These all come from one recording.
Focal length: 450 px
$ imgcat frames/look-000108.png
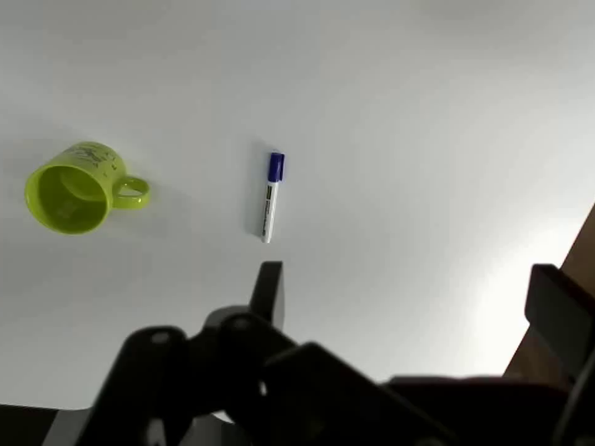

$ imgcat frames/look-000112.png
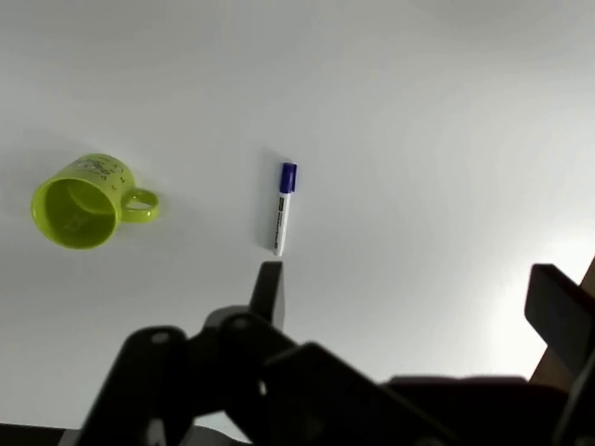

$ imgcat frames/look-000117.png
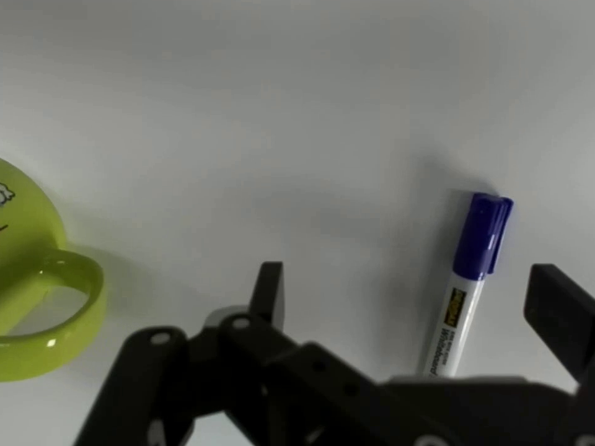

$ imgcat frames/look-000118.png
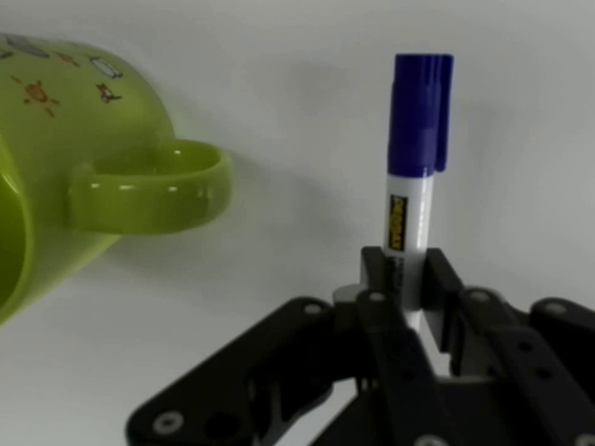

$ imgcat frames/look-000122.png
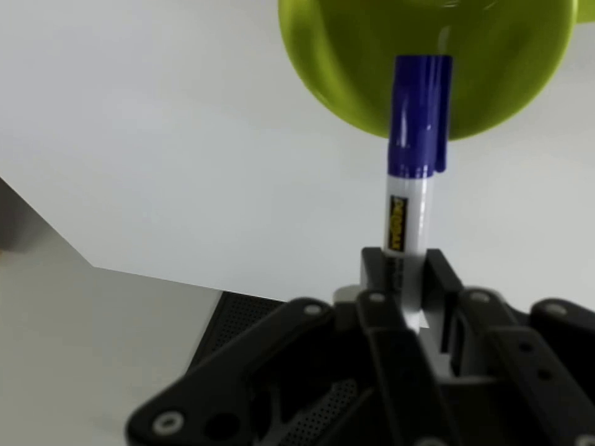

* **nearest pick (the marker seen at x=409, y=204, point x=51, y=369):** the marker seen at x=409, y=204
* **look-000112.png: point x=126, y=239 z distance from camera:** 62.0 cm
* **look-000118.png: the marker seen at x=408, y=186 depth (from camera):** 14.6 cm
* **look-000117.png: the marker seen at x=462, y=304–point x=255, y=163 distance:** 11.4 cm
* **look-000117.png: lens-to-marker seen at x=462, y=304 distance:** 20.6 cm
